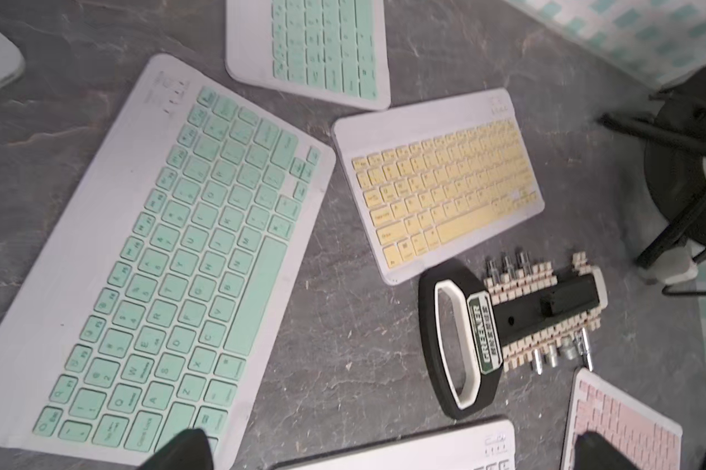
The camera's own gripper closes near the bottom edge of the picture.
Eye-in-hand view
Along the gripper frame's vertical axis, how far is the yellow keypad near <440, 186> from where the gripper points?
Move 39 mm down.

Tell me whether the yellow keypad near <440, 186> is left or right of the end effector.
Hmm, right.

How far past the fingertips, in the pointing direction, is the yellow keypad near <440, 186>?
Looks like 305 mm.

